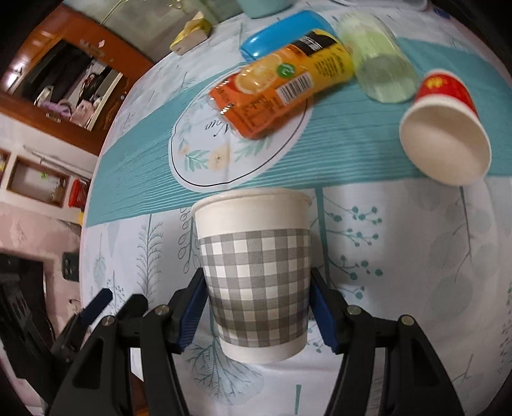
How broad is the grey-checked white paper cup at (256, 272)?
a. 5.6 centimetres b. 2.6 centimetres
a
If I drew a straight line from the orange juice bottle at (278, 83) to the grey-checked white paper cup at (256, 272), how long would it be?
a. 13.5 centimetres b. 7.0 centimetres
a
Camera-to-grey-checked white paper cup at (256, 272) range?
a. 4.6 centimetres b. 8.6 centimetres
b
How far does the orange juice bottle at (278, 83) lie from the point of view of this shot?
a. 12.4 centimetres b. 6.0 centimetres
a
